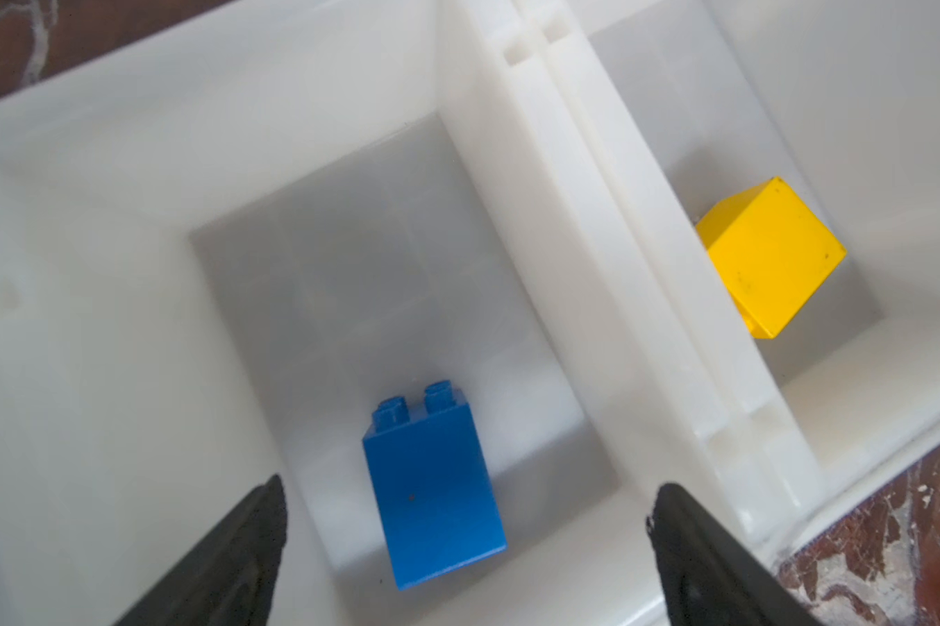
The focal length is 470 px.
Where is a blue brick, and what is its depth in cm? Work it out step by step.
Position in the image: (429, 500)
Endpoints: (375, 499), (486, 467)
Apparent size = sqrt((486 - 375)^2 + (499 - 467)^2) = 116 px
Physical size: about 3.1 cm
Distance from the camera = focal length * physical size / apparent size = 470 * 3.1 / 116 = 12.6 cm
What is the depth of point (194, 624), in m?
0.066
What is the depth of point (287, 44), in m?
0.104
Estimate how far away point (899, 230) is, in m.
0.161
